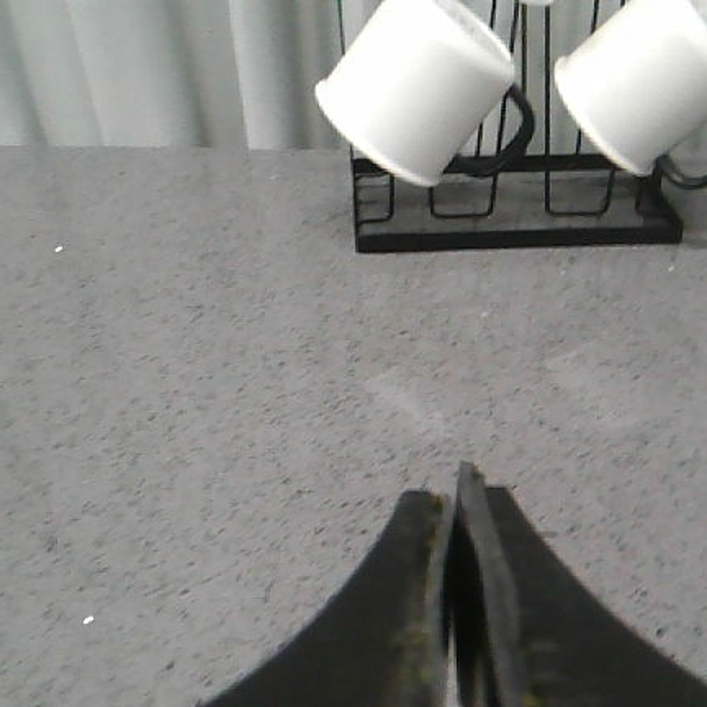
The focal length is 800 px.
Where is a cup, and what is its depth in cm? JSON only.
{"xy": [424, 69], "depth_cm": 43.8}
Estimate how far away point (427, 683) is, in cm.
7.1
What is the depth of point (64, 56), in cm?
63.8
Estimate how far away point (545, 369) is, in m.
0.44
